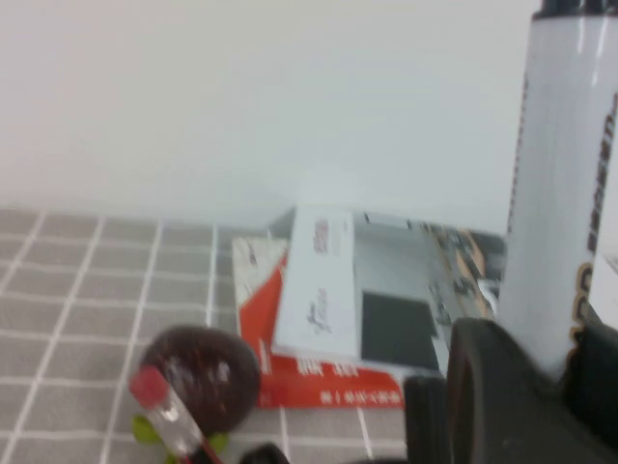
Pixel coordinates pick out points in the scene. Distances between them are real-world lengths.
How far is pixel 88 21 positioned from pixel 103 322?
8.79 inches

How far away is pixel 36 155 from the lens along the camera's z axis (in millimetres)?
501

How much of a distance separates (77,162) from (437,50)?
1.030ft

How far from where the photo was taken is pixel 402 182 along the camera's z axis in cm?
52.7

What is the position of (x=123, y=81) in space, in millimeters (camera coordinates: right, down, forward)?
(-143, -127, 469)

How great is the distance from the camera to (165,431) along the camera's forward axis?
0.422 feet

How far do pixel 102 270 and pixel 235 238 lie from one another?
4.79 inches

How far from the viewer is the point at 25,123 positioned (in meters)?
0.48

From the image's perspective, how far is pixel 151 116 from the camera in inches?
19.12

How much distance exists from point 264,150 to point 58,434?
0.912 feet

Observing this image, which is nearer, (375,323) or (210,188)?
(375,323)

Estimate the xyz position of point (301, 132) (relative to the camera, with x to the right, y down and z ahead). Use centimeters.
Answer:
(-0.1, -9.2, 49.8)

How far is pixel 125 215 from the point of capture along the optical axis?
0.54m

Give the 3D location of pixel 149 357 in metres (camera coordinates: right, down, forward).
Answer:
(-0.082, 0.062, 0.314)

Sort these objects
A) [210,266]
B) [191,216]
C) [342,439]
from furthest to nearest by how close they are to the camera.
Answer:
1. [191,216]
2. [210,266]
3. [342,439]

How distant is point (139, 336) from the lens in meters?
0.40

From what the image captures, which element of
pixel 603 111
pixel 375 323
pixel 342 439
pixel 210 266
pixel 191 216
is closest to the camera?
pixel 603 111

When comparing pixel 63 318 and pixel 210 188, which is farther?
pixel 210 188

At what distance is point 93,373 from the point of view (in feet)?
1.21

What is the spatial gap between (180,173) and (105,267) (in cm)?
10.5

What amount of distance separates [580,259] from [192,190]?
45.1cm

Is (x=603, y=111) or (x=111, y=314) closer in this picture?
(x=603, y=111)

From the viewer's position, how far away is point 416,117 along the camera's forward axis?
49.3cm
